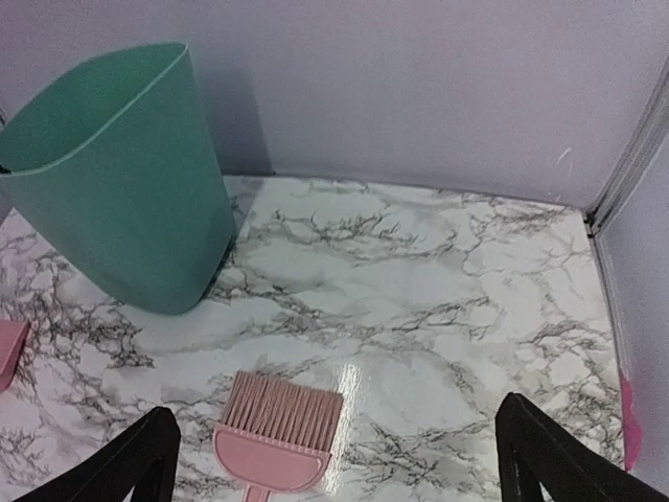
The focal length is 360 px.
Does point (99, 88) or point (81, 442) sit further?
point (99, 88)

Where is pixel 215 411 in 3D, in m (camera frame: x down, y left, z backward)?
(0.173, 0.117, -0.344)

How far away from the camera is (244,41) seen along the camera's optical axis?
39.7 cm

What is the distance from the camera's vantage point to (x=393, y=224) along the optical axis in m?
0.477

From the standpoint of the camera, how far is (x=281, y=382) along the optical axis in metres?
0.358

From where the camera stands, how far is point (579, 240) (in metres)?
0.437

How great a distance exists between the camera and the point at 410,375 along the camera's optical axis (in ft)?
1.164

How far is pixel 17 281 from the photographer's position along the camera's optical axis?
1.537 feet

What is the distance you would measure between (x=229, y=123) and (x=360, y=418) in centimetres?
43.4

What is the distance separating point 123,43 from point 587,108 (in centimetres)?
64.9

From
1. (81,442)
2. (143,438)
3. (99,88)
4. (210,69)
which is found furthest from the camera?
(210,69)

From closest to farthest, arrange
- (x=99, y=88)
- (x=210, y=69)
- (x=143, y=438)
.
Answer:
(x=143, y=438)
(x=99, y=88)
(x=210, y=69)

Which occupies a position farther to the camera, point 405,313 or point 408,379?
point 405,313

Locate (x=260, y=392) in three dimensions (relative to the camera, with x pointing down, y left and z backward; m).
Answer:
(0.152, 0.069, -0.355)

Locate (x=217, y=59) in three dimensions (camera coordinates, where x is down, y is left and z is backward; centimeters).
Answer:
(-25.2, 14.4, -42.1)

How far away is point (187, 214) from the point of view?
34.8cm

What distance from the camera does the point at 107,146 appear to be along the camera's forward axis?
223mm

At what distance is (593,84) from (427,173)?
0.899ft

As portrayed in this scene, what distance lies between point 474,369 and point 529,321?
0.096 metres

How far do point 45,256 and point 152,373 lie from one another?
0.337m

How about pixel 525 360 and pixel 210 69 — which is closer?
pixel 525 360

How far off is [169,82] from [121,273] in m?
0.190

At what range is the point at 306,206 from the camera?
50.8 centimetres
